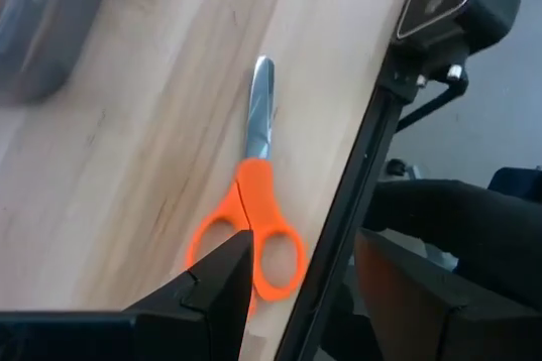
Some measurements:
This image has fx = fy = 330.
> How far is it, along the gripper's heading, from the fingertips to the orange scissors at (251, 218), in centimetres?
~4.5cm
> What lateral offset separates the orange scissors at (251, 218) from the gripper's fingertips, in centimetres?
2.2cm left
